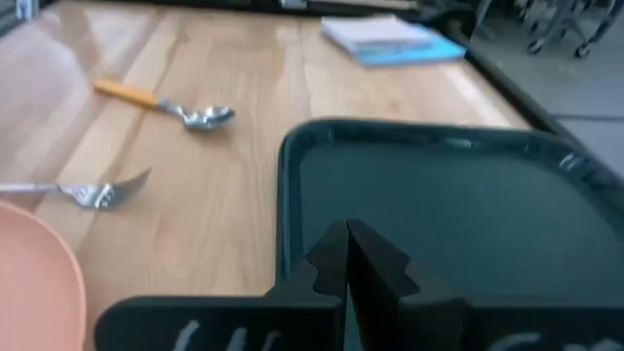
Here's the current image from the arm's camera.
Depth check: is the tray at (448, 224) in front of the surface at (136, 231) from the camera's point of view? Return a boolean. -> false
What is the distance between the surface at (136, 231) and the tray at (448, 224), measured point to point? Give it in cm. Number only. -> 25.7
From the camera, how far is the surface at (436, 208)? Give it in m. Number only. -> 0.291
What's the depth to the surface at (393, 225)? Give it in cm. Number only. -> 27.0
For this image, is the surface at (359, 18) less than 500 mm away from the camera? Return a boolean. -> false
